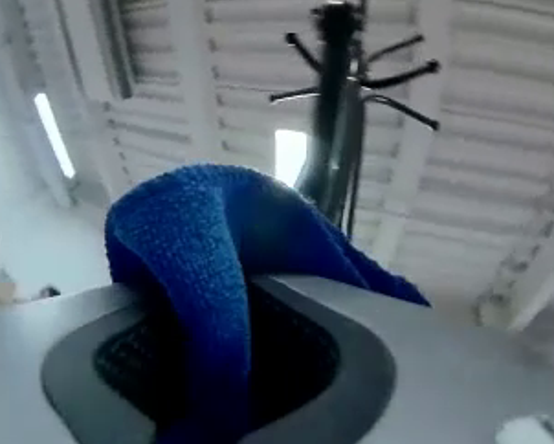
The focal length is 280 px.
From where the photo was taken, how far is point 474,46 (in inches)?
57.41

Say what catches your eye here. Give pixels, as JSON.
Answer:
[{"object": "cloth", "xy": [195, 288]}, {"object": "pole", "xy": [332, 125]}]

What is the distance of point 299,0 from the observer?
5.049ft

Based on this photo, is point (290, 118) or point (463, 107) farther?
point (290, 118)

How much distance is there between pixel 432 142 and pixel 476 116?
377mm

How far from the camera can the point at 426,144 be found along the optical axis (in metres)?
1.785

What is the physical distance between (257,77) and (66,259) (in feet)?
10.884

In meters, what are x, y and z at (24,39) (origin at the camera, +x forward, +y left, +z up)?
(2.354, 3.617, 2.375)

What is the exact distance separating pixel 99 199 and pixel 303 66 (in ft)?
12.326

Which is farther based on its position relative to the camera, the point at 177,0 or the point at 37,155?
the point at 37,155

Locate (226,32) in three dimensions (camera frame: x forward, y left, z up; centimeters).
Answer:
(182.6, 36.7, 149.2)

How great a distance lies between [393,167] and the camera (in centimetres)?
227.0

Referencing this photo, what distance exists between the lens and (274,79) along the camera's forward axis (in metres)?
2.021

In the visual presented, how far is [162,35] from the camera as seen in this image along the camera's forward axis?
1979 millimetres

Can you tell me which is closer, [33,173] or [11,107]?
[11,107]

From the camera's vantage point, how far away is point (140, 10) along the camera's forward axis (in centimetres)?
183.0

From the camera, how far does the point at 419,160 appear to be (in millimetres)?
1881

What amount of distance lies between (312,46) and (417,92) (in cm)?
80.7
